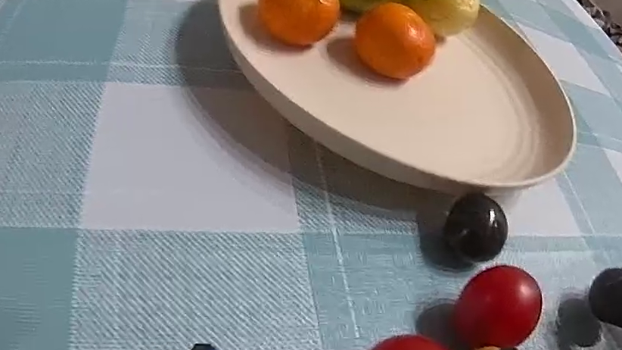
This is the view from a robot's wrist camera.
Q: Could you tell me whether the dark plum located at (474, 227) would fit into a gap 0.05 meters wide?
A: yes
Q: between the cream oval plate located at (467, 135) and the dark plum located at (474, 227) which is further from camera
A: the cream oval plate
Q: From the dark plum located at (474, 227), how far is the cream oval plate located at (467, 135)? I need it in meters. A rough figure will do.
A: 0.08 meters
